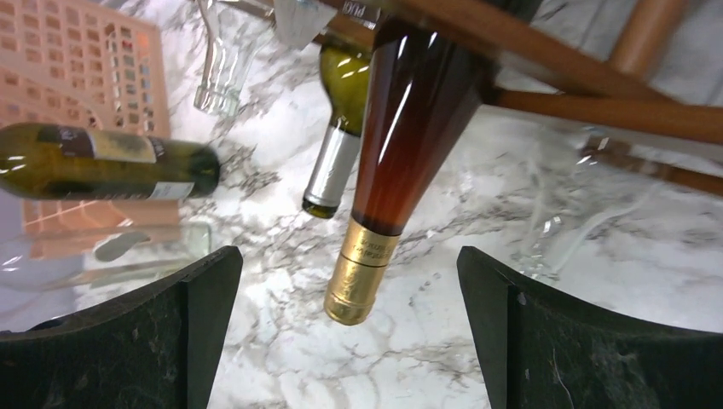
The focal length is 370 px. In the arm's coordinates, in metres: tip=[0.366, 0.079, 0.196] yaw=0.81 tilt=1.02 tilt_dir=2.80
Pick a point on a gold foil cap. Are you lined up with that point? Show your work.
Gold foil cap: at (361, 271)
Going straight down, the gripper lands at: (480, 232)
Error right in the picture ≈ -0.022 m
Error up in the picture ≈ -0.014 m
Picture right, in the arm's axes = (cos(yaw), sin(yaw)) = (cos(0.81), sin(0.81)) = (0.689, 0.724)
Picture up, in the arm's axes = (-sin(yaw), cos(yaw)) = (-0.724, 0.689)
Move = error right × picture right + error up × picture up = -0.022 × (0.689, 0.724) + (-0.014) × (-0.724, 0.689) = (-0.005, -0.026) m
New position = tip + move = (0.366, 0.079) + (-0.005, -0.026) = (0.361, 0.053) m
Distance to move = √((-0.005)² + (-0.026)²) = 0.026 m
Lined up (within 0.02 m)? 0.026 ≥ 0.02, so no
